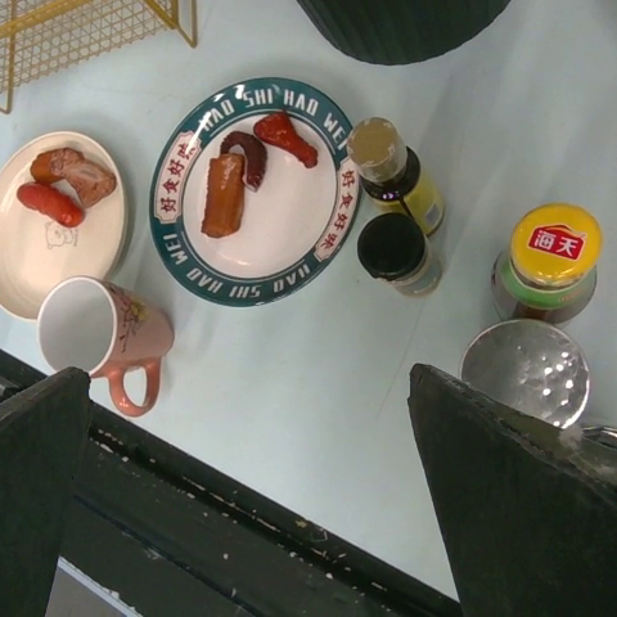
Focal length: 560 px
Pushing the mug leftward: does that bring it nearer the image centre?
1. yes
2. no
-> 2
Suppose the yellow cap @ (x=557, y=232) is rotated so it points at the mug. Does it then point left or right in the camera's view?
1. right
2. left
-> 2
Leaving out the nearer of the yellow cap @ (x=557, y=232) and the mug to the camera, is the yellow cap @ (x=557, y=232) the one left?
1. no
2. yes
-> 1
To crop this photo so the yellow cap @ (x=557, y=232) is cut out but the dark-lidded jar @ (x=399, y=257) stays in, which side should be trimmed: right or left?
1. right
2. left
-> 1
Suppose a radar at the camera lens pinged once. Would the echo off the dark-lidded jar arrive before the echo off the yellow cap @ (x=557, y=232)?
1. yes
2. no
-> 2
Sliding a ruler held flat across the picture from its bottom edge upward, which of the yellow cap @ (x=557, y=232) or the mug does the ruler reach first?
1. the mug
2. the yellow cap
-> 1
